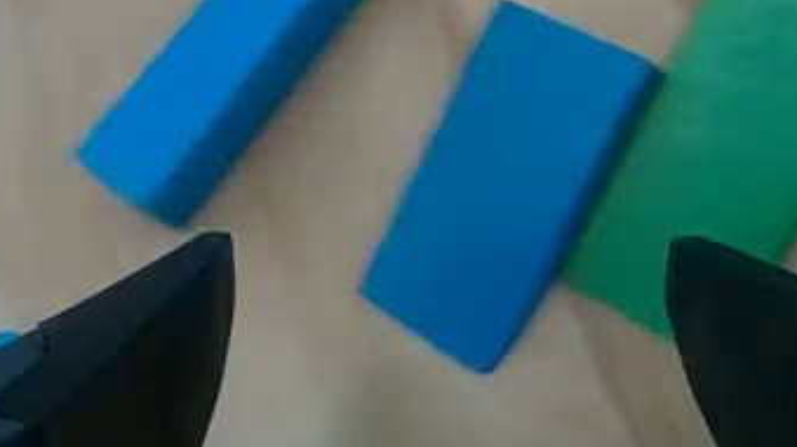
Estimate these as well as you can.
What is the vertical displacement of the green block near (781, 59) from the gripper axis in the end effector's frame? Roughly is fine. 3 cm up
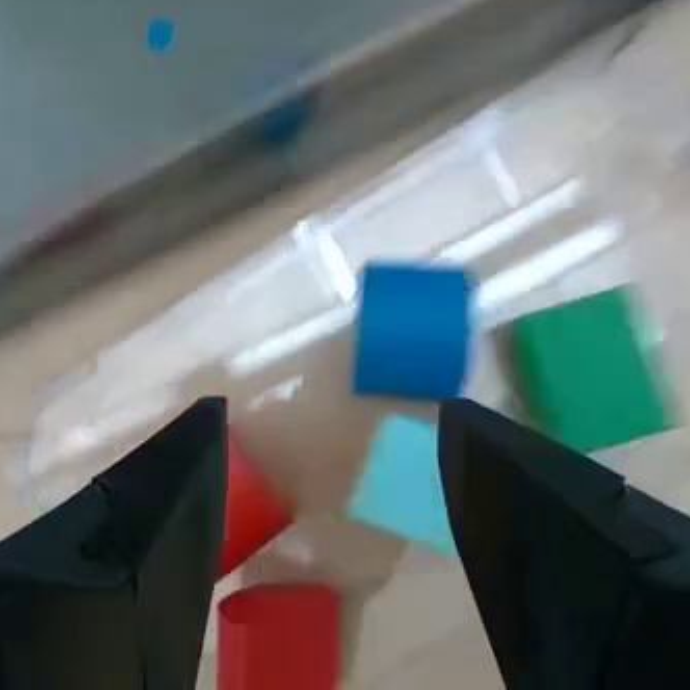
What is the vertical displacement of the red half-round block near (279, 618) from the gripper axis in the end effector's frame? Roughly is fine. 8 cm down
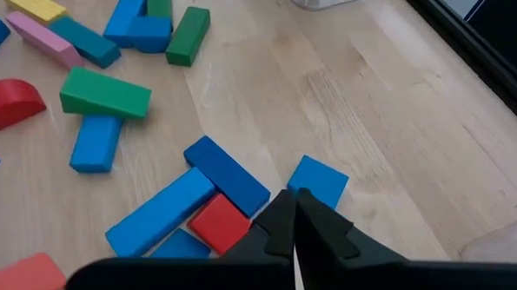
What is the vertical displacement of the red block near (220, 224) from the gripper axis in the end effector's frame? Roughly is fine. 6 cm down
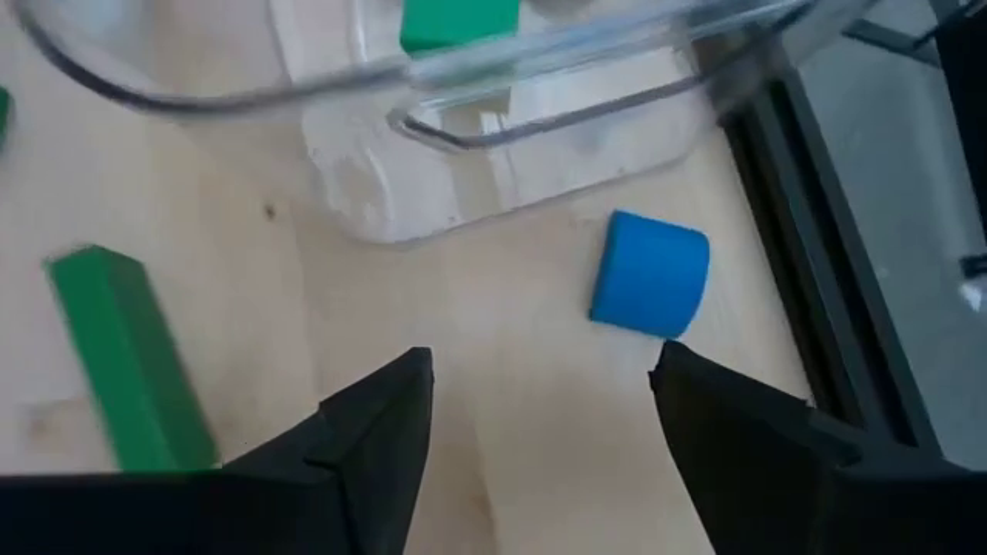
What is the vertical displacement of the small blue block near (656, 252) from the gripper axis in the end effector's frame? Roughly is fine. 1 cm up
